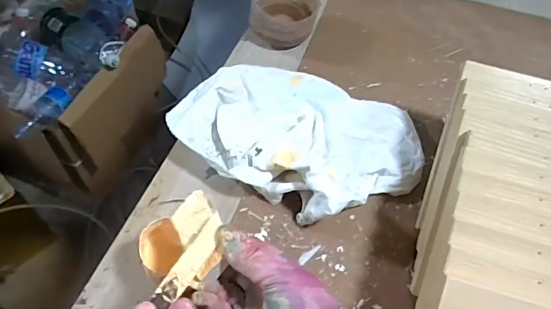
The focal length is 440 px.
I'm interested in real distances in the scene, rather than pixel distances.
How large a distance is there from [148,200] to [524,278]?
39.0 cm

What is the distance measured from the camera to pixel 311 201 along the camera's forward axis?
0.474 meters

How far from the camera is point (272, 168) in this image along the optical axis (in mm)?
480

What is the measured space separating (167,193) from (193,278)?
7.78 inches

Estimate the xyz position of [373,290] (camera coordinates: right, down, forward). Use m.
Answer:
(0.103, 0.143, 0.458)

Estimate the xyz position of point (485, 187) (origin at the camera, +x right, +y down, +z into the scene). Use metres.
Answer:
(0.187, 0.029, 0.379)

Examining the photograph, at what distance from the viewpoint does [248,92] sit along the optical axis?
60.6 cm

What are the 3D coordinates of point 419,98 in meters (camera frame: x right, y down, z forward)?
(0.212, -0.082, 0.628)

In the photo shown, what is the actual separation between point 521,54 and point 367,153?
0.364m

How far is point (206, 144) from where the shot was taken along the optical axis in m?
0.541

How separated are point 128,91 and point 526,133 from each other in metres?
1.123

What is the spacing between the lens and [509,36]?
0.699 m

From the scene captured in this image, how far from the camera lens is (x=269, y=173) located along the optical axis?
49.4cm

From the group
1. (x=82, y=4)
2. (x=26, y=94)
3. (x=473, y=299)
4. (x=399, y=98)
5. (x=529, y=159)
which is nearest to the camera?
(x=473, y=299)

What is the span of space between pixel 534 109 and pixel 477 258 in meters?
0.196

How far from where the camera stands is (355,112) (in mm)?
558

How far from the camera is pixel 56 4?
1.313 m

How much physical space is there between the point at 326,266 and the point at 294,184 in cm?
9.4

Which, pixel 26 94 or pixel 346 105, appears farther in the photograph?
pixel 26 94

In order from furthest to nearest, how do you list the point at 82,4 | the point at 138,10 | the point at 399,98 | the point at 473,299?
the point at 138,10, the point at 82,4, the point at 399,98, the point at 473,299

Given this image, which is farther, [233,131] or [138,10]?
[138,10]

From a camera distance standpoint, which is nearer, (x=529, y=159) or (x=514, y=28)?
(x=529, y=159)

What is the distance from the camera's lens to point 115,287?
0.454 m
